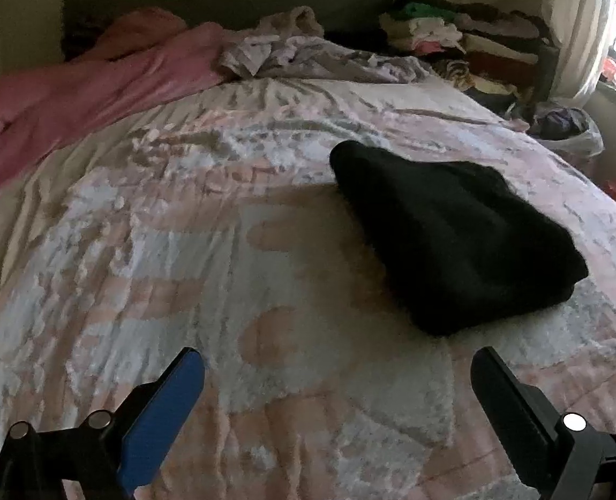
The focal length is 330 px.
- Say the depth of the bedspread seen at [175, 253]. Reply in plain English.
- The range from the camera to the bedspread seen at [175, 253] is 304 mm.
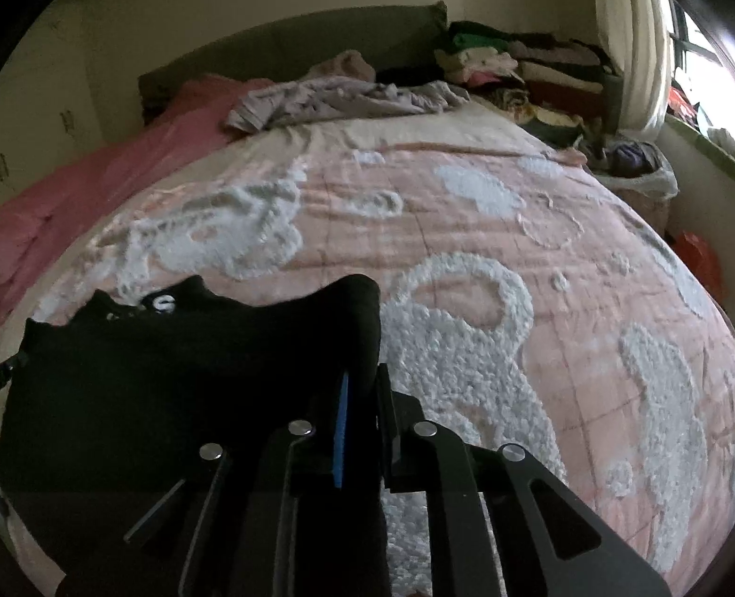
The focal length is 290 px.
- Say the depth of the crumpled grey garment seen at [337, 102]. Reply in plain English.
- The range from the camera to the crumpled grey garment seen at [337, 102] is 652 mm.
